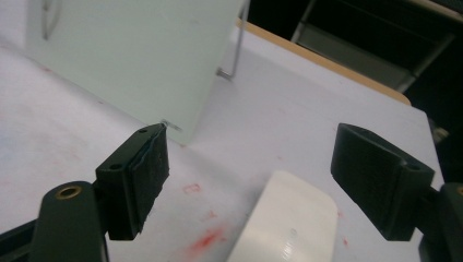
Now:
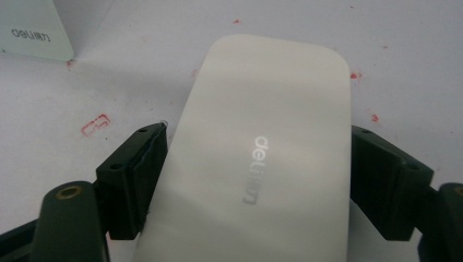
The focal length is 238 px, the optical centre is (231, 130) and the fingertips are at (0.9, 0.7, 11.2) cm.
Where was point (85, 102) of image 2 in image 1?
[188, 173]
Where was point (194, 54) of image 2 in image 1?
[253, 168]
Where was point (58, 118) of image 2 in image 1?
[171, 176]
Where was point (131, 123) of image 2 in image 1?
[211, 195]
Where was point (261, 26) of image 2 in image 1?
[292, 166]
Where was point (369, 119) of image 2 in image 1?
[342, 242]
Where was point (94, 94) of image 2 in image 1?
[193, 170]
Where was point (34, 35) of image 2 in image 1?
[173, 126]
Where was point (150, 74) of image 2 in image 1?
[227, 170]
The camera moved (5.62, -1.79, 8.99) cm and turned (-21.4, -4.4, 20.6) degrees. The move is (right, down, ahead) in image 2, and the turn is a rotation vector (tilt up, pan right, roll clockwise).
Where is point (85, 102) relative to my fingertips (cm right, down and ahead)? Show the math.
Same point in image 1: (188, 173)
Lens distortion: small
Without the rotation = (188, 173) rotated by (21.4, 4.4, -20.6) degrees = (208, 94)
Shift in x = 208 - 85 = 123 px
Pixels from centre = 208 - 231 = -23 px
Depth = (focal length × move right - pixels from centre × move ahead) / shift = (238 × 5.62 - (-23) × 8.99) / 123 = (1337.56 - (-206.77)) / 123 = 1544.33 / 123 = 12.6 cm
Right of the camera = (x - centre x) × depth / focal length = (85 - 231) × 12.6 / 238 = -7.7 cm
Down from the camera = (y - centre y) × depth / focal length = (102 - 130) × 12.6 / 238 = -1.5 cm
From the fingertips = (right, down, depth) - fingertips = (-7.7, -1.5, 12.6) - (0.9, 0.7, 11.2) = (-8.6, -2.2, 1.4) cm
Would the fingertips close on that exact spot? no
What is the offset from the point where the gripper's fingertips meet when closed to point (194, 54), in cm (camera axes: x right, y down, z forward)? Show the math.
Same point in image 1: (253, 168)
Lens distortion: small
Without the rotation = (253, 168) rotated by (21.4, 4.4, -20.6) degrees = (268, 66)
Shift in x = 268 - 194 = 74 px
Pixels from centre = 268 - 231 = 37 px
Depth = (focal length × move right - pixels from centre × move ahead) / shift = (238 × 5.62 - 37 × 8.99) / 74 = (1337.56 - 332.63) / 74 = 1004.93 / 74 = 13.6 cm
Right of the camera = (x - centre x) × depth / focal length = (194 - 231) × 13.6 / 238 = -2.1 cm
Down from the camera = (y - centre y) × depth / focal length = (54 - 130) × 13.6 / 238 = -4.3 cm
From the fingertips = (right, down, depth) - fingertips = (-2.1, -4.3, 13.6) - (0.9, 0.7, 11.2) = (-3.0, -5.0, 2.4) cm
Would the fingertips close on that exact spot? no
